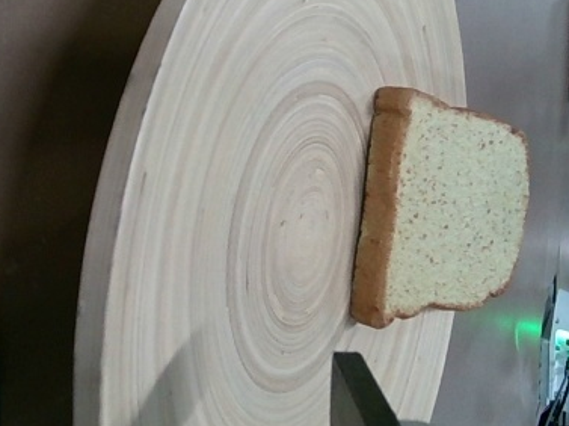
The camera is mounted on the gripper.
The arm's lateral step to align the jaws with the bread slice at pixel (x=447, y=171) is 14 cm right.
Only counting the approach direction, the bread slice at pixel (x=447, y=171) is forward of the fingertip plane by 14 cm.
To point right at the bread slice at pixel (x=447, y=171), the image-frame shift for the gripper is up.
